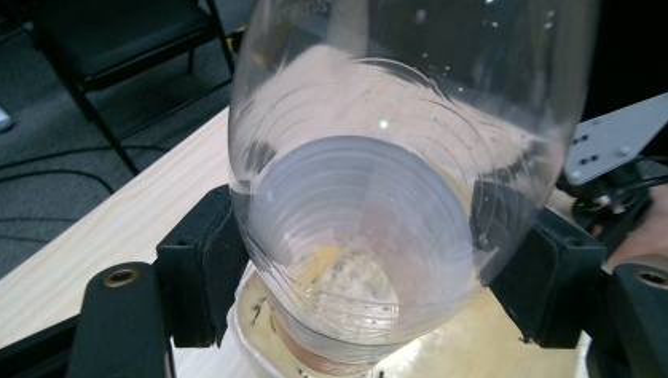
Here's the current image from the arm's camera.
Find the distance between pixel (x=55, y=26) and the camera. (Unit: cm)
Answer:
It's about 90.1 cm away.
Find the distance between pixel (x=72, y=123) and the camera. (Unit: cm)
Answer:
It's about 127.4 cm away.
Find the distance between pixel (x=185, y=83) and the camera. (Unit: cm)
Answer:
It's about 139.7 cm away.
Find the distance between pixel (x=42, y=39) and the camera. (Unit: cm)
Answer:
It's about 83.4 cm away.
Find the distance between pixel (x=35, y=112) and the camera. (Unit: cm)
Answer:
It's about 130.6 cm away.
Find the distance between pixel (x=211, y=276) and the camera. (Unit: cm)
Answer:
It's about 7.3 cm away.
